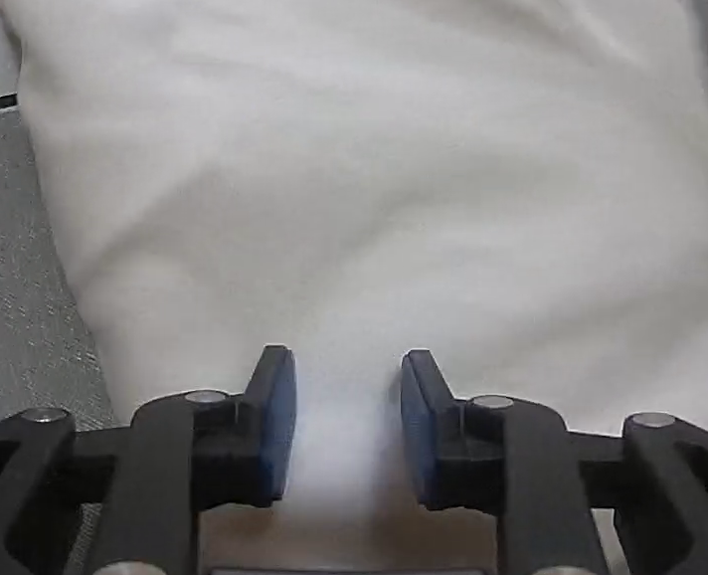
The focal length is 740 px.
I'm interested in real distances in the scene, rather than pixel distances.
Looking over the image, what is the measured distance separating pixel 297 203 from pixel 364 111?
0.034m

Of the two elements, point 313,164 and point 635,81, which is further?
point 635,81

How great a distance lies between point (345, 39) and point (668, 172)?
0.109 meters

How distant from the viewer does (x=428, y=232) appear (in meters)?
0.185

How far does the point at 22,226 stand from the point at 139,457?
0.492 feet

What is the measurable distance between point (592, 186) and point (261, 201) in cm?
9.8

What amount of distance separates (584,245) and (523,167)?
27 mm

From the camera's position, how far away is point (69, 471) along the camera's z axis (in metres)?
0.091

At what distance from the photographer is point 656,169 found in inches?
8.52

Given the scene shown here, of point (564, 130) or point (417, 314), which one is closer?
point (417, 314)

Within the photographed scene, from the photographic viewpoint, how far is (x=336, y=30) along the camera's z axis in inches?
7.95

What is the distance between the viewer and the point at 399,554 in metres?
0.167

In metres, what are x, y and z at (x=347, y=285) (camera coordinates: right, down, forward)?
(-0.002, -0.001, 0.175)

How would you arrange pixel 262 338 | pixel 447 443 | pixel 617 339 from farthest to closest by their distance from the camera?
1. pixel 617 339
2. pixel 262 338
3. pixel 447 443

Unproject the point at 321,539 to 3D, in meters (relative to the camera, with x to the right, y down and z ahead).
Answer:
(-0.007, 0.058, 0.164)

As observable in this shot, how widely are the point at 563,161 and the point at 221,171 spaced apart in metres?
0.098

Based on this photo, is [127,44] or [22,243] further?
[22,243]

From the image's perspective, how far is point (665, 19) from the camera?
233 mm

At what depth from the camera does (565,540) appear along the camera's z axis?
0.233 ft

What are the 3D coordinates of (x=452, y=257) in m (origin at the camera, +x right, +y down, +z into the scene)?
(0.025, -0.007, 0.185)

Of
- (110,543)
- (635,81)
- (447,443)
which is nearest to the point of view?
(110,543)

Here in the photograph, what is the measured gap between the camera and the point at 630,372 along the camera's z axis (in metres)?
0.195

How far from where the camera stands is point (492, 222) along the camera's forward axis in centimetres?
19.1
